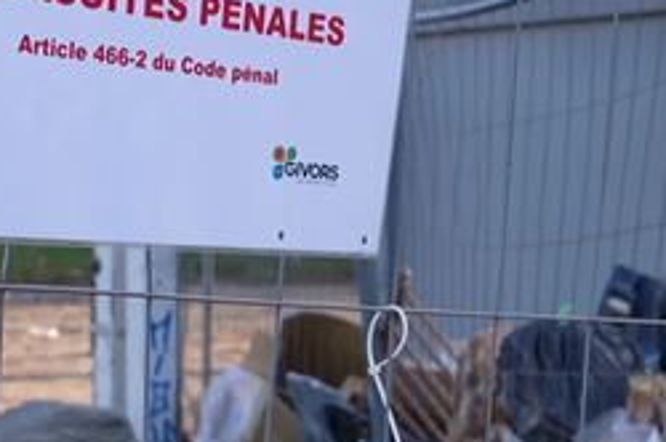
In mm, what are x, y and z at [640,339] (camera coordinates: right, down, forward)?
(730, 283, 4857)

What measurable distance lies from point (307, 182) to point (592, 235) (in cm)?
393

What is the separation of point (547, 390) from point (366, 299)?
3.15 ft

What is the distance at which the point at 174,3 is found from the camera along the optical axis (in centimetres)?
223

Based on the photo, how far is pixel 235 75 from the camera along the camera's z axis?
230 centimetres

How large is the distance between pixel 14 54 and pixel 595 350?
8.01 feet

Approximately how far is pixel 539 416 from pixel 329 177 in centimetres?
221

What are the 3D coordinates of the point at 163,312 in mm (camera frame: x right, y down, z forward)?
(-618, 336, 7645)

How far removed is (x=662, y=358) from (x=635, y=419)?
26.3 inches

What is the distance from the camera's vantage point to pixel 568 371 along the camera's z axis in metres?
4.41

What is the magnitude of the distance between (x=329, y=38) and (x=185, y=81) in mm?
203

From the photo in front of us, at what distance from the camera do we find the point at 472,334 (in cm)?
511

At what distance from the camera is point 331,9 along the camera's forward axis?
2374mm

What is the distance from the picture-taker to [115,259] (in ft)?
25.5

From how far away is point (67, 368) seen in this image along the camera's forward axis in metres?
16.7

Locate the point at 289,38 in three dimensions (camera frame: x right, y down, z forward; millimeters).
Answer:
(-50, -207, 2338)

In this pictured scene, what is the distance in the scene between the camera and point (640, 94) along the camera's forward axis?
743 cm

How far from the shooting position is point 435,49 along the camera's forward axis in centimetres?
737
